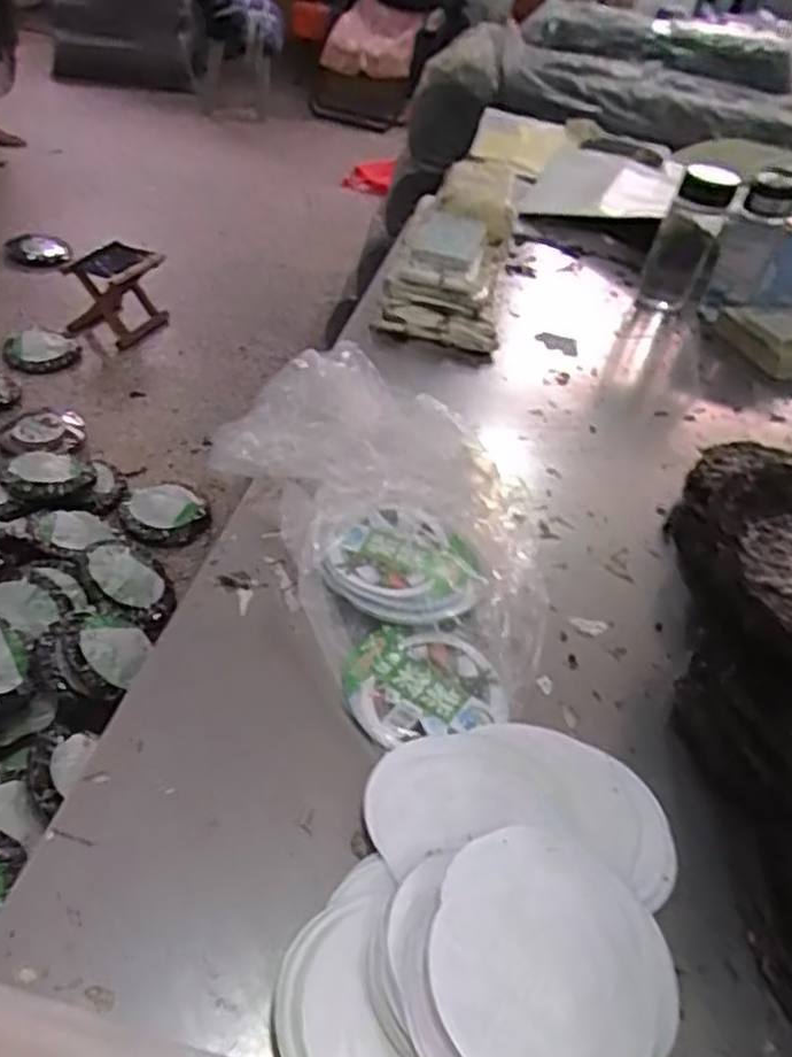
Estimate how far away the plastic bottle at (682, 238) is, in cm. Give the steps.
Endpoints: (717, 166), (653, 311)
Actual size ≈ 22.2 cm
Apparent size = √((717 − 653)² + (311 − 166)²) = 158 px
Focal length ≈ 790 px
Depth = focal length × actual size ÷ apparent size = 790 × 22.2 ÷ 158 = 111.0 cm
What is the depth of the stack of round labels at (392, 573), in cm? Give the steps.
Endpoints: (319, 565), (479, 565)
Actual size ≈ 13.5 cm
Apparent size = 479 − 319 = 160 px
Depth = focal length × actual size ÷ apparent size = 790 × 13.5 ÷ 160 = 66.7 cm
